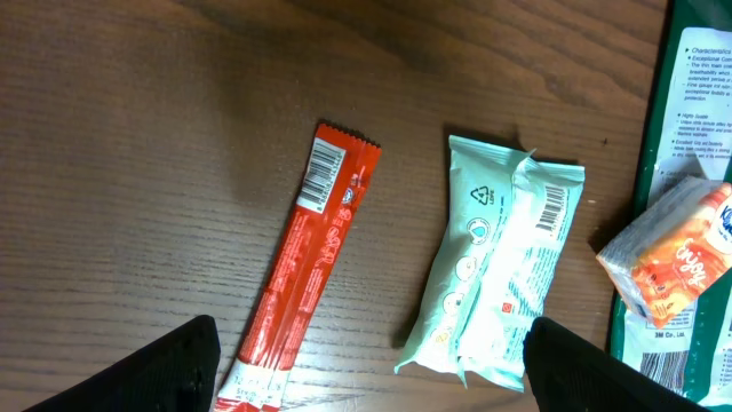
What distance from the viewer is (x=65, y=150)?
16.0 centimetres

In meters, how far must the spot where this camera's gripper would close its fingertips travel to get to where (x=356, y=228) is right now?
0.101

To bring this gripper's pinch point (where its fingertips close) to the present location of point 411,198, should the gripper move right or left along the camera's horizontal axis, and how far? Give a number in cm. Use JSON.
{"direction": "right", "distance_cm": 2.3}

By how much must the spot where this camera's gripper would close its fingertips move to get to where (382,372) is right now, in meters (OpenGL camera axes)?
(0.009, -0.062, -0.118)

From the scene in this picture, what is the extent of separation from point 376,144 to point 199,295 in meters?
0.116

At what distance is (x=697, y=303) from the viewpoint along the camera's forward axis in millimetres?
237

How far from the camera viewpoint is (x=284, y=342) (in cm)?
18.9

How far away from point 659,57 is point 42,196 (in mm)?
327

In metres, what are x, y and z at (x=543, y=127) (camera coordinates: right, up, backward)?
(0.098, 0.044, -0.206)

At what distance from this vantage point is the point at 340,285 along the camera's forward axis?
0.649 feet

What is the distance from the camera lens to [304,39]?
0.172m

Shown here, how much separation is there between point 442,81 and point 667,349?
0.739 feet

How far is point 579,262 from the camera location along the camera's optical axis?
0.747 ft

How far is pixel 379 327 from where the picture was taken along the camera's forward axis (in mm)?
207

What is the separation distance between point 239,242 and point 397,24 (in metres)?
0.131

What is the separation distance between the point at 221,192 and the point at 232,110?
3.9 cm

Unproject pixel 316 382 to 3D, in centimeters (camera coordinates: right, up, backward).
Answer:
(-2.9, -9.8, -20.6)

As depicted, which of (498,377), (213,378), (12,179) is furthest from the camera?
(498,377)

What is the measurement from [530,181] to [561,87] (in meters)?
0.061

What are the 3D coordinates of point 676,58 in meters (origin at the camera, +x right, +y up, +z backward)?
(0.171, 0.082, -0.205)

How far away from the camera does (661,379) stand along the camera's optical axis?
0.786ft

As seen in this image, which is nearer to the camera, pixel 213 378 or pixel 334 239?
pixel 213 378

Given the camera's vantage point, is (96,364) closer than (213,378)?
No

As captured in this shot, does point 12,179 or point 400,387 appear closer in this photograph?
point 12,179

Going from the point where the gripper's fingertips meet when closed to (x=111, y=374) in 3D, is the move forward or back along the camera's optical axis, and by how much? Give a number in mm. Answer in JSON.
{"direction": "back", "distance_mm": 32}

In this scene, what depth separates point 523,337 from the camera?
0.206 metres

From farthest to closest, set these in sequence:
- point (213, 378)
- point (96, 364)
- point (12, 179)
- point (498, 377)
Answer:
point (498, 377) → point (96, 364) → point (12, 179) → point (213, 378)
